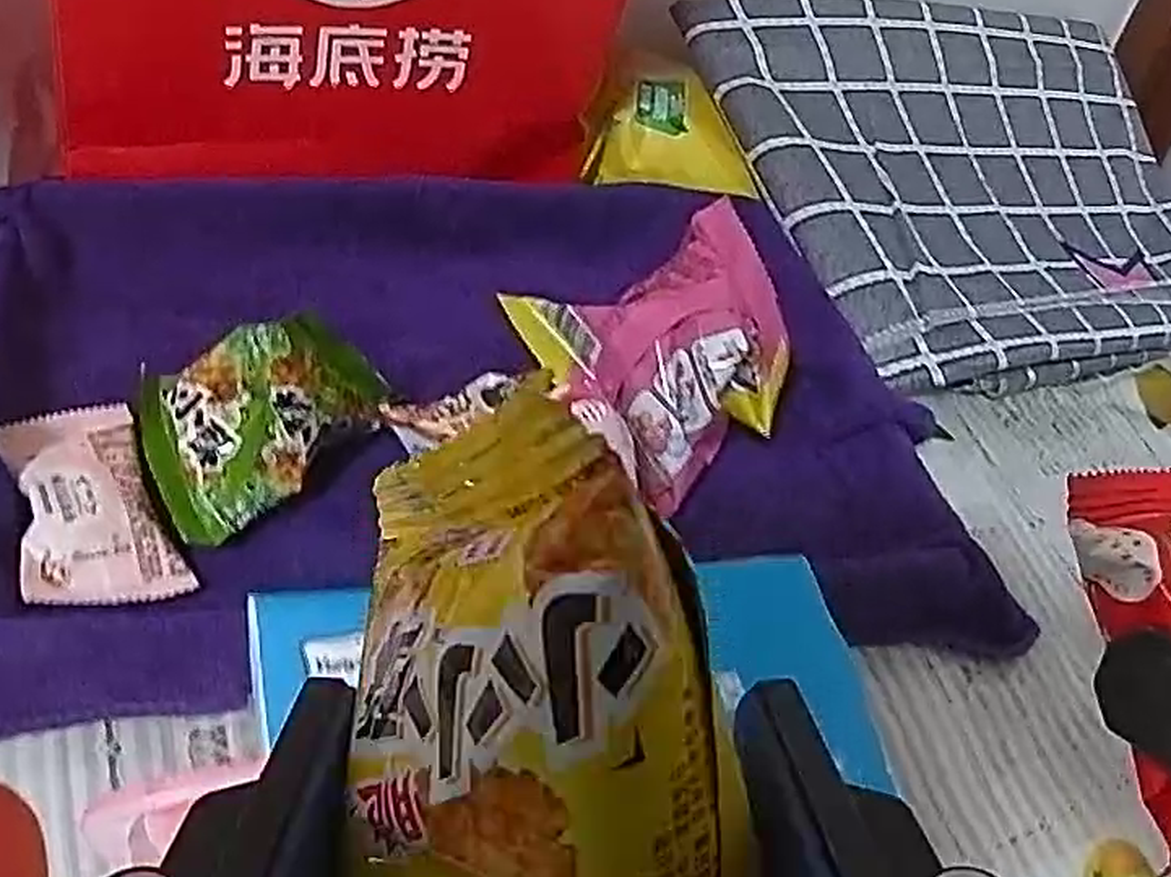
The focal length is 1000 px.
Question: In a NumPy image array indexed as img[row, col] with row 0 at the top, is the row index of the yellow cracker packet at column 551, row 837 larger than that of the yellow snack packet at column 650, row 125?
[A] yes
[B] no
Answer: A

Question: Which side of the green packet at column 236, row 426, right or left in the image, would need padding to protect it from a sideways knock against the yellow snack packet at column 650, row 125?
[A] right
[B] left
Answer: A

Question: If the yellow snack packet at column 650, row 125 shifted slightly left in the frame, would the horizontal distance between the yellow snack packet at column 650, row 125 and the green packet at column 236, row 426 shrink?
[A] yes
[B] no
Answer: A

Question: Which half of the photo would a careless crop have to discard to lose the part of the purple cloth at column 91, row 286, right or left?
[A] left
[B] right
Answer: A

